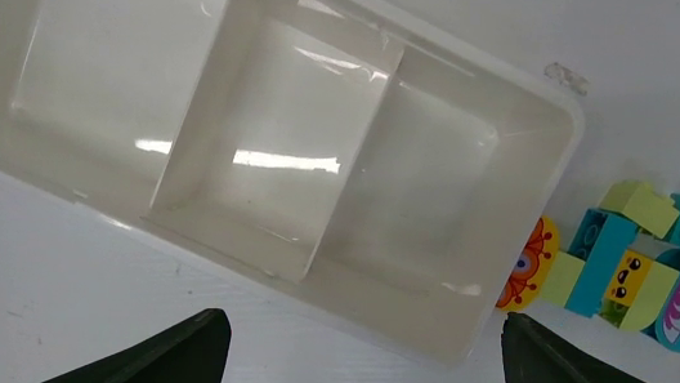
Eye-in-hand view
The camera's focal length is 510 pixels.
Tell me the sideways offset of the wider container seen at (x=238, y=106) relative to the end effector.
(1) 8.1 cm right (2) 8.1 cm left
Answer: 2
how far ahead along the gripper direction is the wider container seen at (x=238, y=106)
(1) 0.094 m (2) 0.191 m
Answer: 2
